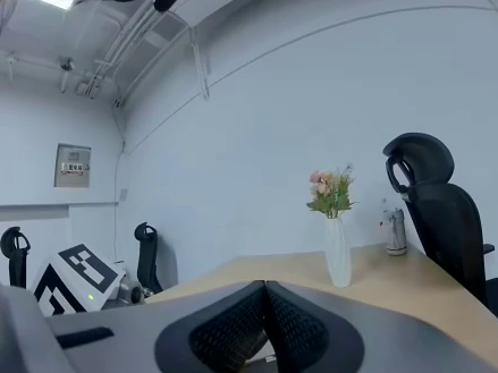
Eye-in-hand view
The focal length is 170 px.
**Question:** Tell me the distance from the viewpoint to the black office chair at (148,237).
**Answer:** Around 136.6cm.

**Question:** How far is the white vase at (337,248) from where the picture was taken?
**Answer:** 45.7cm or so.

